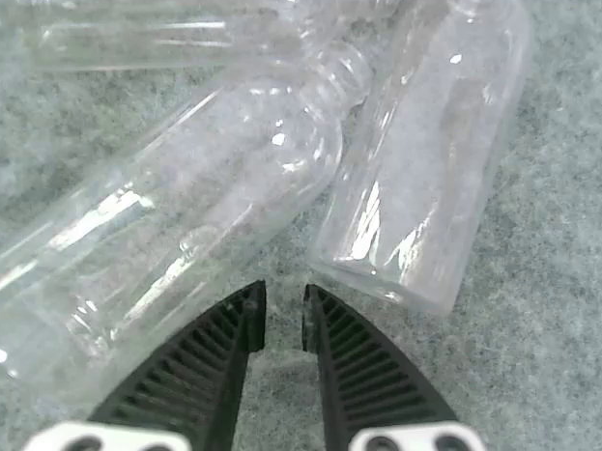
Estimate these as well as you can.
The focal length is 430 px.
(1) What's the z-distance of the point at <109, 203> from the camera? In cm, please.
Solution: 13.2 centimeters.
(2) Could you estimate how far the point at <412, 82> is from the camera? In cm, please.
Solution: 14.8 centimeters.
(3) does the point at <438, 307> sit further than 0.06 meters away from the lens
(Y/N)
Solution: Y.
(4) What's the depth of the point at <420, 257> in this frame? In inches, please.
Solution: 5.6 inches.
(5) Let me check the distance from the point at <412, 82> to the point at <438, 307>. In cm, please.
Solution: 7.6 centimeters.
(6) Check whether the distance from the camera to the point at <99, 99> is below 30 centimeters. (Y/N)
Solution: Y.
